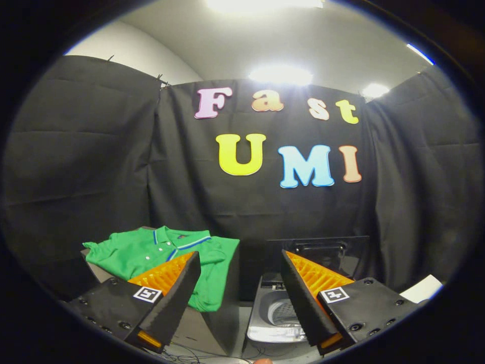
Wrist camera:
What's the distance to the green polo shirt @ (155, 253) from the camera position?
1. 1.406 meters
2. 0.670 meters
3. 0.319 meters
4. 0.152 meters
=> 3.
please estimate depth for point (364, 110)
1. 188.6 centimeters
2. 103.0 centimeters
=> 2.
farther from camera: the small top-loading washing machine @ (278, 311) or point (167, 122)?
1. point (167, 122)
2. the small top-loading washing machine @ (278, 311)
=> 1.
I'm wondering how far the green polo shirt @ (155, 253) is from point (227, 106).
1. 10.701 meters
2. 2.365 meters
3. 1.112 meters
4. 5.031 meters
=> 3.
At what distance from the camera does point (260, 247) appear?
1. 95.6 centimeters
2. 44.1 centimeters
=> 1.
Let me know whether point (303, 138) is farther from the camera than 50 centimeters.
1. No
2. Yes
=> 2.
